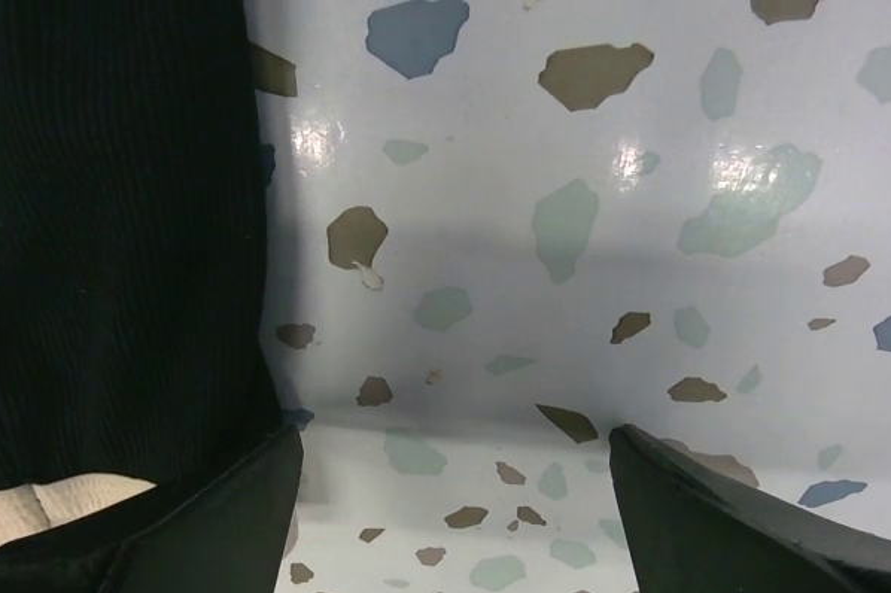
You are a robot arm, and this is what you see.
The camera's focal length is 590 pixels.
In the gripper's forward direction, the gap from the tips to the black fabric at (119, 222) measures 12 mm.
Seen from the wrist camera, the black fabric at (119, 222) is offset from the fingertips by 64 mm to the left.
